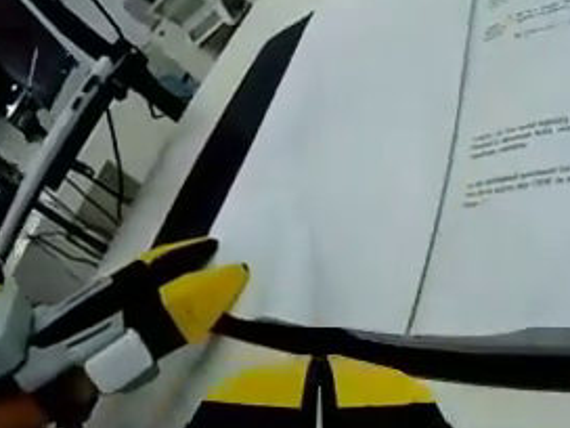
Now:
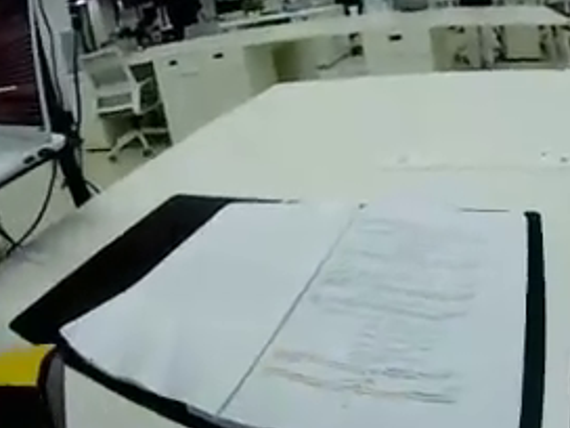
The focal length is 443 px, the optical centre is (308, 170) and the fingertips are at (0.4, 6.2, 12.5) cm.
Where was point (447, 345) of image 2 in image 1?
out of view
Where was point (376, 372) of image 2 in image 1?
out of view
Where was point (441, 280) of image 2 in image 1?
out of view
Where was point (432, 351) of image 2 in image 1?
out of view
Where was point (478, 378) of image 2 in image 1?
out of view
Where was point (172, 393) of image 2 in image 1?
[322, 319]
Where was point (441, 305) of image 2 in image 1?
out of view
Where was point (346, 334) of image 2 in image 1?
out of view
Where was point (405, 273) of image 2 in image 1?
out of view
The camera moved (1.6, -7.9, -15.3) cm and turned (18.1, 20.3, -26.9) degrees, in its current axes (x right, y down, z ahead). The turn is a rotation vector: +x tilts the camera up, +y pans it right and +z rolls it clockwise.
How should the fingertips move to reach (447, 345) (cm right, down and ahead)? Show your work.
In image 1: out of view, so can't triangulate
Depth ≈ 27.9 cm
Right of the camera ≈ 9.6 cm
Down from the camera ≈ 12.0 cm
Offset = (right, down, depth) − fingertips = (9.6, 12.0, 27.9) − (0.4, 6.2, 12.5) = (9.2, 5.8, 15.4) cm
Between the fingers? no
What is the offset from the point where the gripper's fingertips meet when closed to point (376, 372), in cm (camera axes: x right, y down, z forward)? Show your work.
In image 1: out of view, so can't triangulate
Depth ≈ 27.0 cm
Right of the camera ≈ 4.5 cm
Down from the camera ≈ 13.4 cm
Offset = (right, down, depth) − fingertips = (4.5, 13.4, 27.0) − (0.4, 6.2, 12.5) = (4.1, 7.2, 14.5) cm
Between the fingers? no
